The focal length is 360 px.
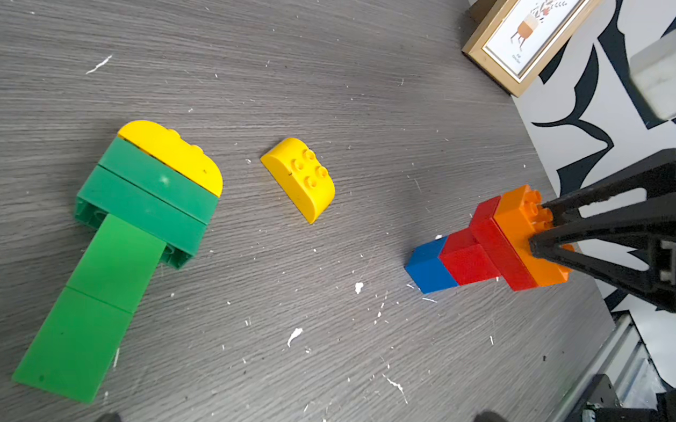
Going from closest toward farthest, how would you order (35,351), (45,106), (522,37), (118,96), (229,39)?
(35,351), (45,106), (118,96), (229,39), (522,37)

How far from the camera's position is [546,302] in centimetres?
50.6

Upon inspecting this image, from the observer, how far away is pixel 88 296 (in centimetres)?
14.6

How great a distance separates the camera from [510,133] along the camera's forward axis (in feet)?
2.112

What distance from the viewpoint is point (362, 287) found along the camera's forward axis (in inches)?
11.94

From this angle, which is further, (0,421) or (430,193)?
(430,193)

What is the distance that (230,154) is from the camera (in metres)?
0.264

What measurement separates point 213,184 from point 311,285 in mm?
106

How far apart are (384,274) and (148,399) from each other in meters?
0.210

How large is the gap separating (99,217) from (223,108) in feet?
0.431

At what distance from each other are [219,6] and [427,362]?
34.2 centimetres

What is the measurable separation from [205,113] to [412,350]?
248mm

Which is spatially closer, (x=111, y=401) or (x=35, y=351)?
(x=35, y=351)

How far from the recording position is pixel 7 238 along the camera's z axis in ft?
0.521

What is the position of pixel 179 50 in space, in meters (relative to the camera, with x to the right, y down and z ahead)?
(-0.122, -0.114, 0.267)

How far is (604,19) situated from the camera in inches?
26.59

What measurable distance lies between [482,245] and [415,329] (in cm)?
9.1

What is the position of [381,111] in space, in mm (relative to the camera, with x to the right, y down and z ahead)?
(44, -102, 414)

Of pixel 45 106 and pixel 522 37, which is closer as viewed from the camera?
pixel 45 106

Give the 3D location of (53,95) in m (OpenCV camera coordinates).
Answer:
(-0.168, -0.064, 0.197)

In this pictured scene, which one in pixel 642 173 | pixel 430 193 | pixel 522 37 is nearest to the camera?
pixel 642 173

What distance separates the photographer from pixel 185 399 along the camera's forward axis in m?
0.186

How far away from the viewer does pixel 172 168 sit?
19.5 cm
